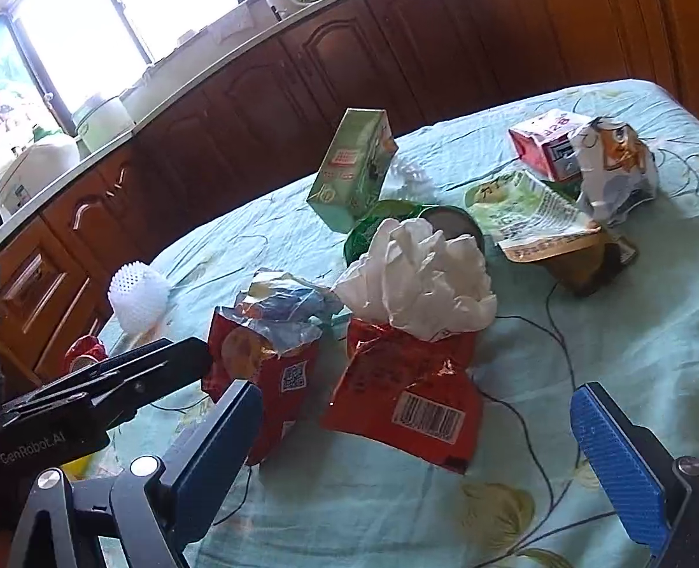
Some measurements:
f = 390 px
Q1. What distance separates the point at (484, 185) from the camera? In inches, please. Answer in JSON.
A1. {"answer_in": 9.6}

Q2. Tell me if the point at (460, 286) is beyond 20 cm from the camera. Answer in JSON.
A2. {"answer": false}

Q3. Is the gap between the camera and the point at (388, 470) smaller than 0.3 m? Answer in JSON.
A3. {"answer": true}

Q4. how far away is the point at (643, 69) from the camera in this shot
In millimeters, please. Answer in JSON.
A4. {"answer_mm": 582}

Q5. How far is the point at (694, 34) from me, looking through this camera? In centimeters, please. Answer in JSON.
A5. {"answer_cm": 38.2}

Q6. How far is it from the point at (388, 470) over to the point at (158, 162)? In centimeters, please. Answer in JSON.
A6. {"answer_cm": 162.5}

